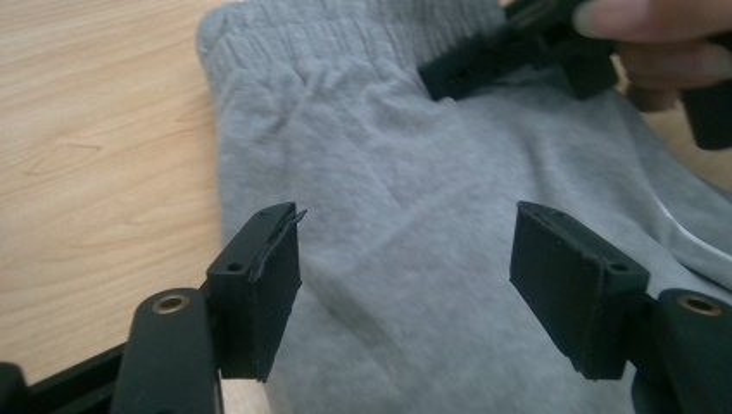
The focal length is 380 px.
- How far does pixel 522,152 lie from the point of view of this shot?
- It's 18.5 centimetres away.
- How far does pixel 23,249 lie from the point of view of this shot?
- It's 15.3 centimetres away.
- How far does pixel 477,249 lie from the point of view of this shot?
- It's 15.2 centimetres away.
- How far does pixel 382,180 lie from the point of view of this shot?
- It's 17.2 centimetres away.
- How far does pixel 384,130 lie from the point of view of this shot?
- It's 18.6 centimetres away.
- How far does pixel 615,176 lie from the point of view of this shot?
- It's 17.7 centimetres away.
